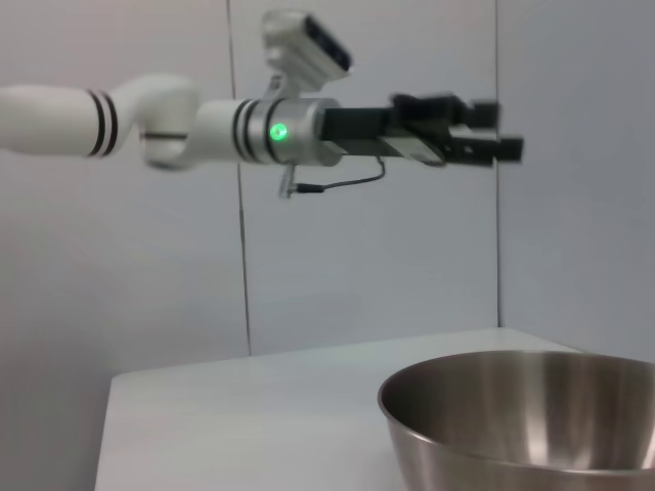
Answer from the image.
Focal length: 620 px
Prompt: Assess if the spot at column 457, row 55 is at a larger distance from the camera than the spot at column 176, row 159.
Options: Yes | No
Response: Yes

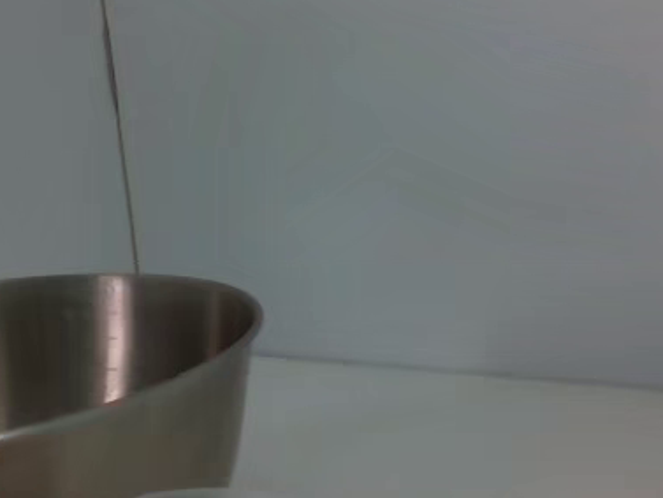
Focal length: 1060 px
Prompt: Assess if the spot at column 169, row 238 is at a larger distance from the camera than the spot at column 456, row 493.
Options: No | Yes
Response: Yes

